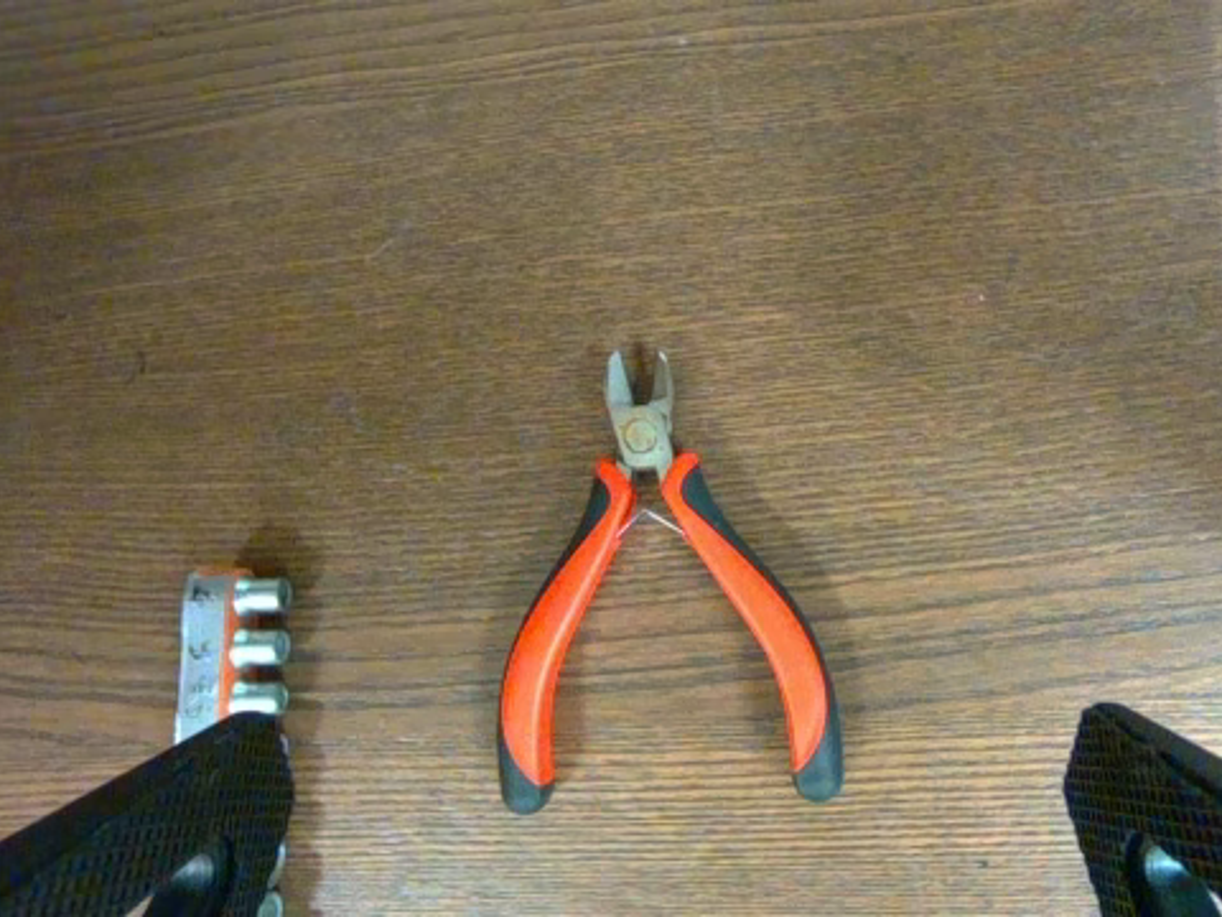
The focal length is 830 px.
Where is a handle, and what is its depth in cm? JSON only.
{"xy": [770, 612], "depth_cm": 18.1}
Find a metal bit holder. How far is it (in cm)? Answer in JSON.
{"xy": [232, 615], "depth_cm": 19.7}
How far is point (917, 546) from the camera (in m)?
0.191
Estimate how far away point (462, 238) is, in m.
0.218
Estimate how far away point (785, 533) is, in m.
0.196
